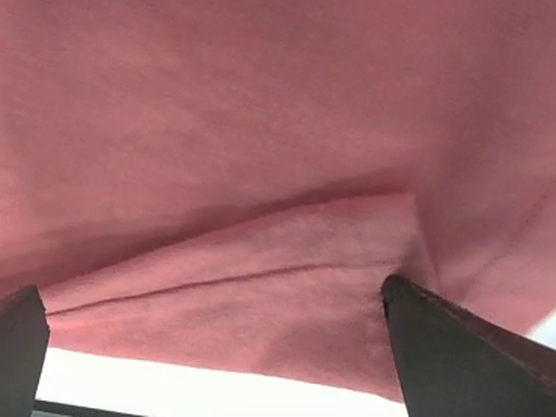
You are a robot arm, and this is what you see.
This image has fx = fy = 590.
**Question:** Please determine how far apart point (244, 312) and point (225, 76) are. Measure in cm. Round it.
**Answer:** 7 cm

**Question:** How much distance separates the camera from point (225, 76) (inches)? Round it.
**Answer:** 5 in

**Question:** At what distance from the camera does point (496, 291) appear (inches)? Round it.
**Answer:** 6 in

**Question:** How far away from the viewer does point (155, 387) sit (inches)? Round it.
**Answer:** 8 in

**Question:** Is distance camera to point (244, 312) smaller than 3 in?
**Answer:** No

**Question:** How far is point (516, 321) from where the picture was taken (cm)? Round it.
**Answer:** 16 cm

